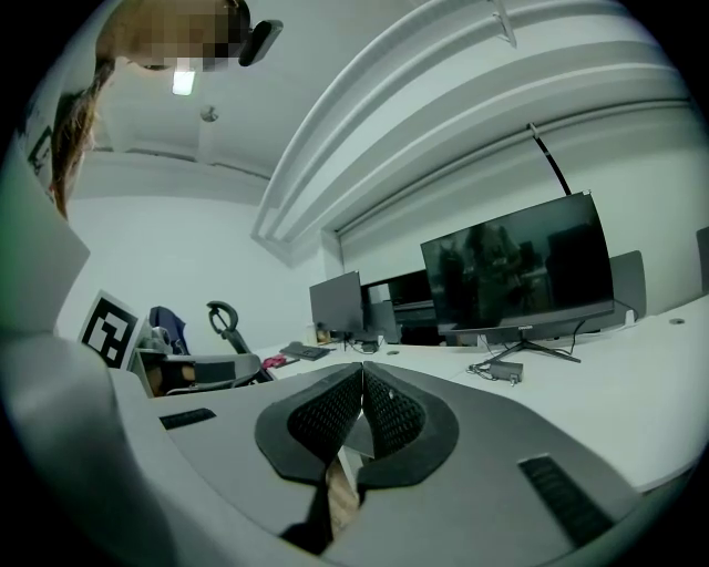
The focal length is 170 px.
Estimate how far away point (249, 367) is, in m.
0.143
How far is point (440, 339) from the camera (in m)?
1.028
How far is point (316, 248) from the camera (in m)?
1.587
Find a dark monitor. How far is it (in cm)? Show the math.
Location: (336, 300)
Edges: (334, 278), (338, 330)
Apparent size = sqrt((338 - 334)**2 + (330 - 278)**2) = 52 px
True size ~ 34.3 cm
Distance from the camera = focal length * true size / apparent size = 170 * 34.3 / 52 = 112.1 cm
